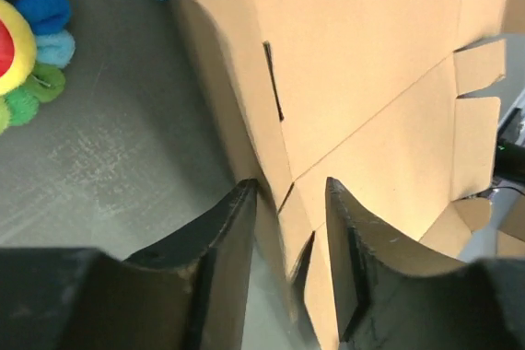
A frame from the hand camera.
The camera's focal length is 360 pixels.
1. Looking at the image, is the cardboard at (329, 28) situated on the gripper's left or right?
Right
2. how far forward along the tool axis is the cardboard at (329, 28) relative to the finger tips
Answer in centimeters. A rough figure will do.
14 centimeters
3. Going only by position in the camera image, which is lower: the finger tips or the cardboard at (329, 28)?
The finger tips
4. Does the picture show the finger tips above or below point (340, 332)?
Above
